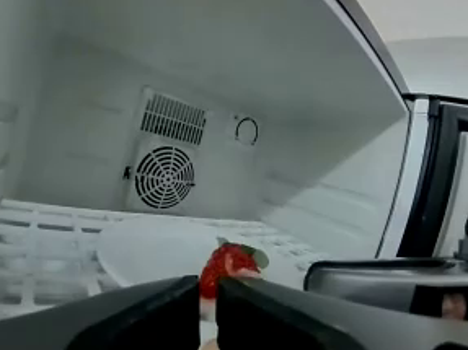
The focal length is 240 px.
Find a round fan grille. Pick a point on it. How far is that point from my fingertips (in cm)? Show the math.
Where the fingertips would meet: pixel (224, 273), depth ≈ 11.0 cm
Round fan grille: pixel (163, 178), depth ≈ 29.5 cm
Forward = object depth − fingertip depth = 29.5 − 11.0 = 18.5 cm
Right of the fingertips ≈ -6.2 cm
Down from the fingertips ≈ -3.2 cm
Straight-line distance = √(forward² + right² + down²) = √(18.5² + (-6.2)² + (-3.2)²) = 19.8 cm
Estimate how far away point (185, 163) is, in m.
0.313
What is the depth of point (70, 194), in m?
0.246
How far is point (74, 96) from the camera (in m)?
0.233
